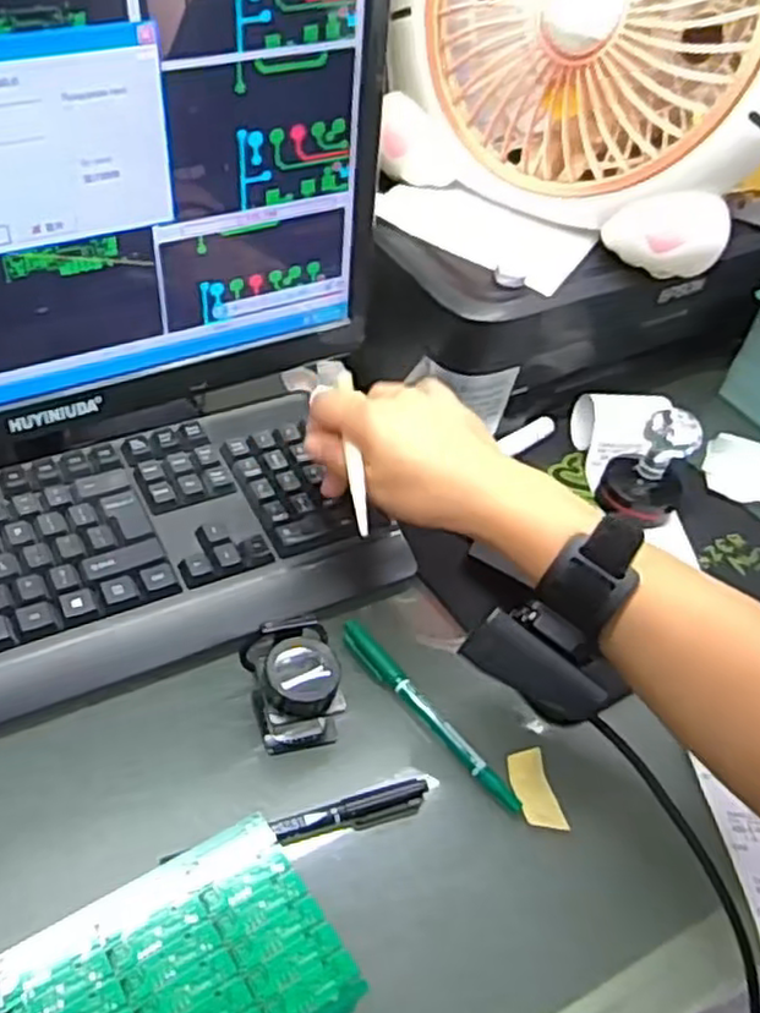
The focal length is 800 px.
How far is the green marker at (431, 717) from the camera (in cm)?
44.3
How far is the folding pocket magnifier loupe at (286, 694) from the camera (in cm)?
42.9
